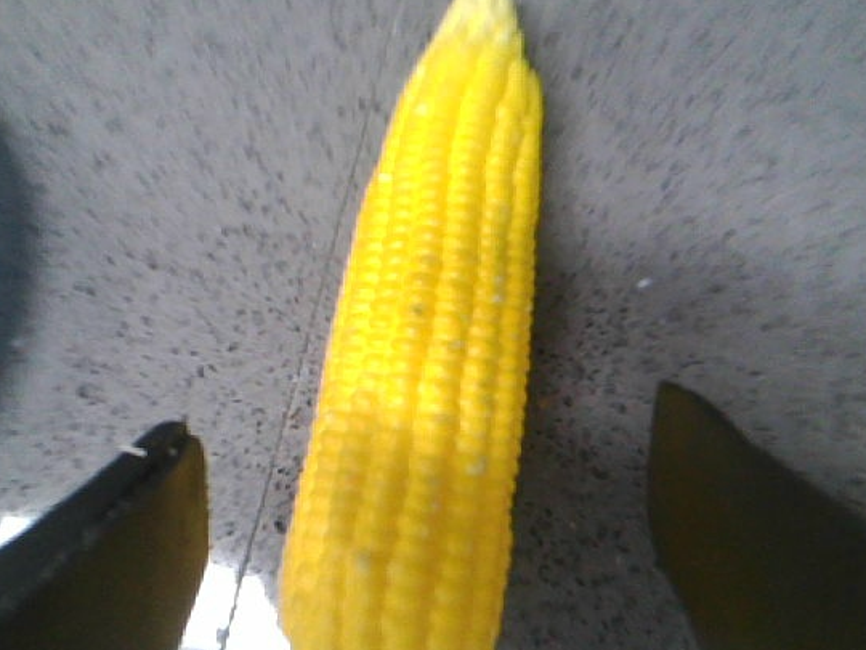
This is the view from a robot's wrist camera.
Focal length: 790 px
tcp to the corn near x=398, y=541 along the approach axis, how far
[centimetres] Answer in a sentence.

The axial distance from the jaws to the corn near x=398, y=541 is 3.1 cm.

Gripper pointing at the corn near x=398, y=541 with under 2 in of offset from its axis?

yep

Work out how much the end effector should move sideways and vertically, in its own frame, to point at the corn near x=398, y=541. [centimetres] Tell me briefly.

Go 0.7 cm to the left and 3.8 cm down.

